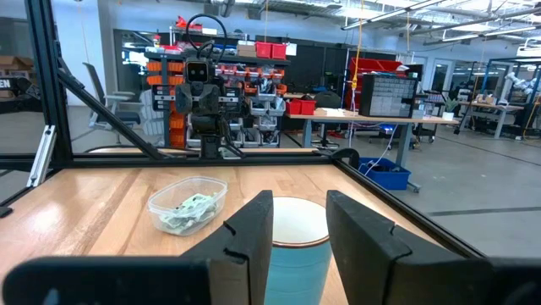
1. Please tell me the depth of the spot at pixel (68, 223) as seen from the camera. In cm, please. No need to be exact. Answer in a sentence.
Measured from the camera, the spot at pixel (68, 223) is 44 centimetres away.
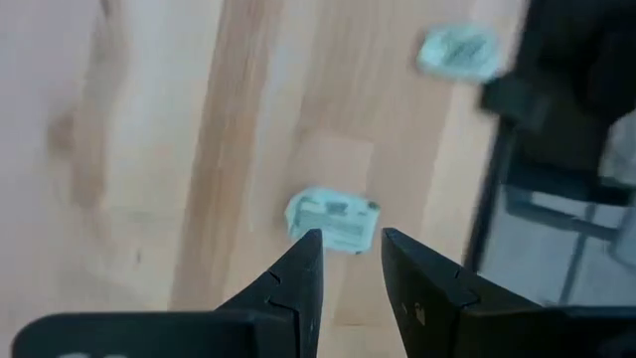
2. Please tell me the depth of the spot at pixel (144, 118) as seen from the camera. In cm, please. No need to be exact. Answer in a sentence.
Measured from the camera, the spot at pixel (144, 118) is 14 centimetres away.
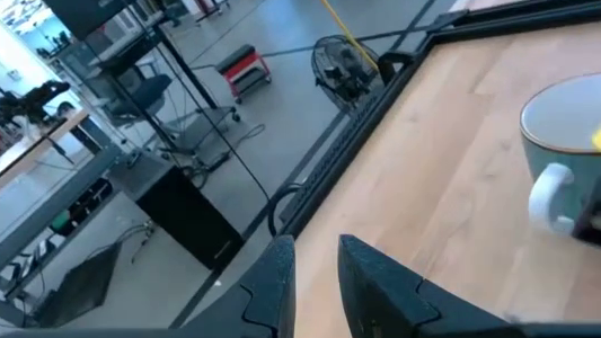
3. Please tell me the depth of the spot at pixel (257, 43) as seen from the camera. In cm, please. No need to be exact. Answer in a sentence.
Measured from the camera, the spot at pixel (257, 43) is 475 centimetres away.
